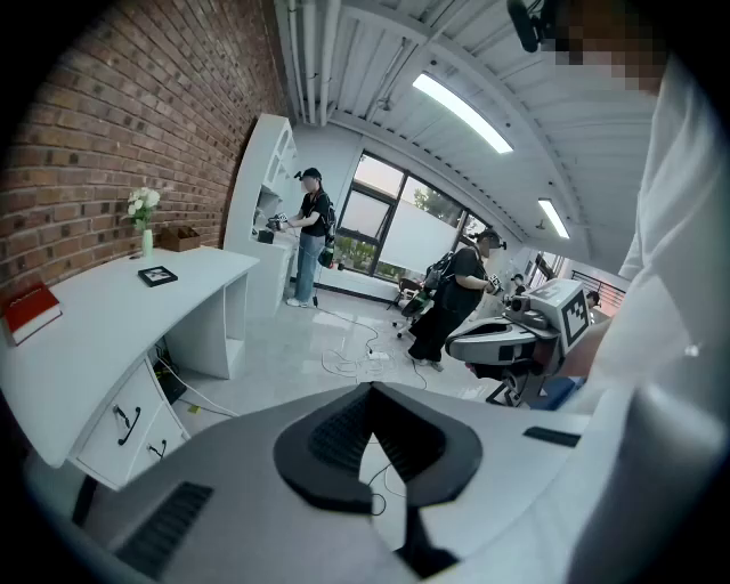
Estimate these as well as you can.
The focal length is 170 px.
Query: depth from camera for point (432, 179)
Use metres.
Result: 2.828 m
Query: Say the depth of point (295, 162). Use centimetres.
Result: 190.2 cm
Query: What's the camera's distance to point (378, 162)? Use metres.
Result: 2.633 m
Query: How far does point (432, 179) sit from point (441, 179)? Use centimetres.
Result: 18.6 cm
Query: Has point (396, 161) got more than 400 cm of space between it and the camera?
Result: no
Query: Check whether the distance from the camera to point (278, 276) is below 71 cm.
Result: no
